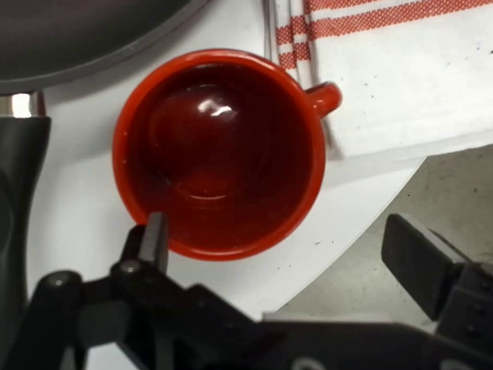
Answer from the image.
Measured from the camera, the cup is 24 centimetres away.
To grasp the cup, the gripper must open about 9 centimetres.
